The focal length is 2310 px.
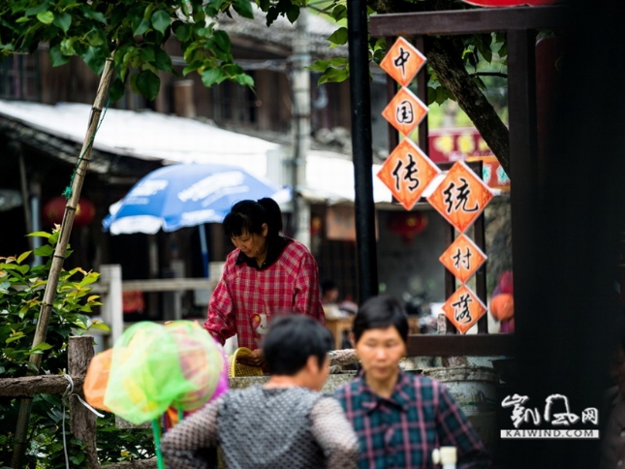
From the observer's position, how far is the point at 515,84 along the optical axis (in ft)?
29.8

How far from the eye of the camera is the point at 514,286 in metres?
8.77

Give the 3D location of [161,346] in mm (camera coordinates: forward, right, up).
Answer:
(8272, -542, -401)

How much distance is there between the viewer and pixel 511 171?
29.5ft

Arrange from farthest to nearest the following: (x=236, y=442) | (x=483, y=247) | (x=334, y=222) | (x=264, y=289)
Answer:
(x=334, y=222) > (x=264, y=289) > (x=483, y=247) > (x=236, y=442)

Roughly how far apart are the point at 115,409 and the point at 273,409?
2.56ft

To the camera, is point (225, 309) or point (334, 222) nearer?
point (225, 309)

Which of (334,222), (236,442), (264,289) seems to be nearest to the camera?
(236,442)

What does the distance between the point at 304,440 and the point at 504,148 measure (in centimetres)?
470

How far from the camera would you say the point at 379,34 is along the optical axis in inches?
368

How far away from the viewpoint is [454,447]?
7.75 meters

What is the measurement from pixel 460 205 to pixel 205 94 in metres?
36.4

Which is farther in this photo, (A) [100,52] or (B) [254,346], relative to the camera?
(B) [254,346]

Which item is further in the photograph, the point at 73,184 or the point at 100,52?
the point at 73,184

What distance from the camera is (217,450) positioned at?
9225 mm

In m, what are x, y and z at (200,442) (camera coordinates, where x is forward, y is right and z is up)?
(7.92, -0.39, -0.71)

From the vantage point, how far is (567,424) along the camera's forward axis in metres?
8.46

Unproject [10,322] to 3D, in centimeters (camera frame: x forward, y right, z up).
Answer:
(1359, -178, -52)

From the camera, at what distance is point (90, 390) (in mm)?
9083

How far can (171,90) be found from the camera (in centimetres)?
4415

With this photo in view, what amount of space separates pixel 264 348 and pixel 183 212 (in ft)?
68.9

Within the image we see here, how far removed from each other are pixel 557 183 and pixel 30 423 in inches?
220

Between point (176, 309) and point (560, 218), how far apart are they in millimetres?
29250
